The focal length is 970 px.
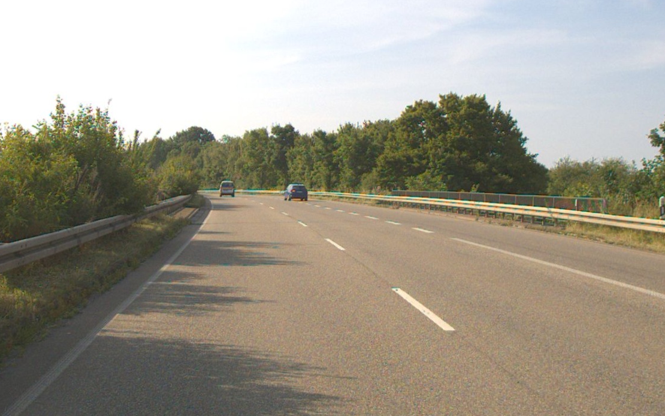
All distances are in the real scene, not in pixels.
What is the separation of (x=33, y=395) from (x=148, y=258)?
1196 centimetres

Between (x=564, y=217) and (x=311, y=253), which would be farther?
(x=564, y=217)

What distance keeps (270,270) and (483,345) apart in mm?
7948

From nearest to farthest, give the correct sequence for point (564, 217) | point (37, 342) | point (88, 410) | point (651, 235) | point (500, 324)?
point (88, 410), point (37, 342), point (500, 324), point (651, 235), point (564, 217)

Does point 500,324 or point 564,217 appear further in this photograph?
point 564,217

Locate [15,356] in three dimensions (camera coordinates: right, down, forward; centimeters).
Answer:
(-277, 124, 836)

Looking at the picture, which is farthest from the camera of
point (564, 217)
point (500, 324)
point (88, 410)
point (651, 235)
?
point (564, 217)

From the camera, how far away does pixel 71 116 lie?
20445mm

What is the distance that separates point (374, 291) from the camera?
45.5 feet

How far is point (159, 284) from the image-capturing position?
1455cm

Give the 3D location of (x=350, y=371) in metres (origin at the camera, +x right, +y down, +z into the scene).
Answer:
(0.14, 1.29, 8.06)

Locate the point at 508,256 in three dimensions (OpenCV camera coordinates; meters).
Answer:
(3.69, 0.98, 20.67)

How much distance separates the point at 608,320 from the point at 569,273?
5998 mm

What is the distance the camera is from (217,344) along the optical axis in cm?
915

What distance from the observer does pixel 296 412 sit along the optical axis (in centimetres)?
661

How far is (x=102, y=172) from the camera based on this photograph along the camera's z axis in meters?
19.6

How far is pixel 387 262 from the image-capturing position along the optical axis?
61.7 feet

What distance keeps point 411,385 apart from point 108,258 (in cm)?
987

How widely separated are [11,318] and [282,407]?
3684 millimetres

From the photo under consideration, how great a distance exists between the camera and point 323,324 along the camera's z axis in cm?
1062

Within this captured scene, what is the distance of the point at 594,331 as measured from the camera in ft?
34.3

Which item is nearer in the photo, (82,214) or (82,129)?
(82,214)

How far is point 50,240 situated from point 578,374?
740 centimetres
